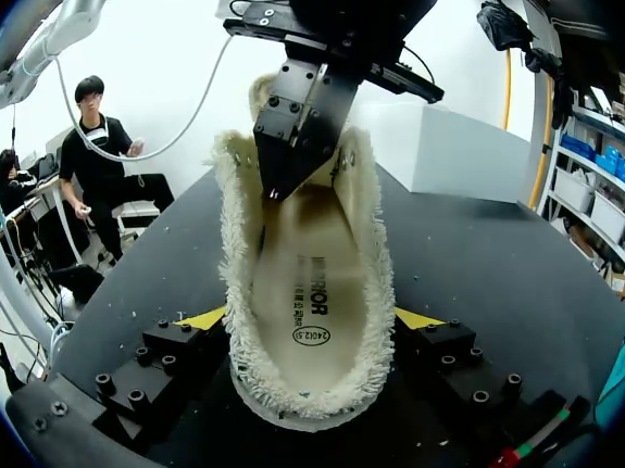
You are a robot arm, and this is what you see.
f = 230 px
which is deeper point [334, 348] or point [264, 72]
The farther one is point [264, 72].

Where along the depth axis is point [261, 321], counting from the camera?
Close to 4.1 inches.

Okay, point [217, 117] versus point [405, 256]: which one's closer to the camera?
point [405, 256]

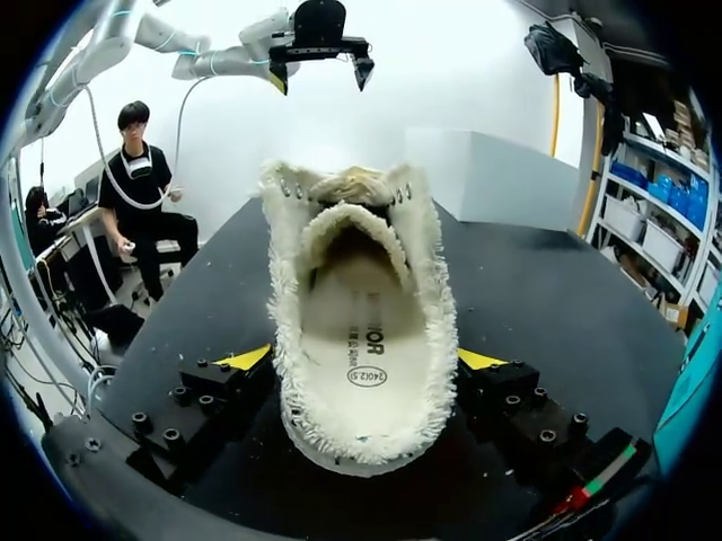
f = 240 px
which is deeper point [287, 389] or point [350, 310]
The farther one is point [350, 310].

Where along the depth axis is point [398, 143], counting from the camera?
Close to 52.3 inches.

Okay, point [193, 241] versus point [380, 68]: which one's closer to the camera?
point [380, 68]

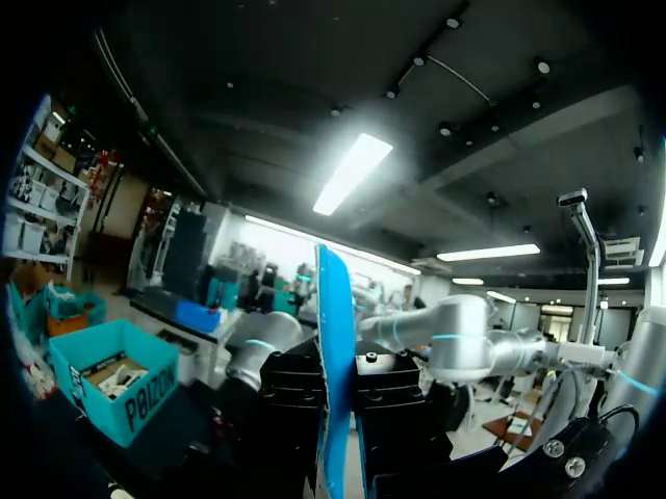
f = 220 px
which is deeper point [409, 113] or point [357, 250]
The farther one is point [357, 250].

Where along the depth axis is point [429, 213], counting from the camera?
Close to 171.5 inches.

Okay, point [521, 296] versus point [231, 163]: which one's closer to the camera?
point [231, 163]

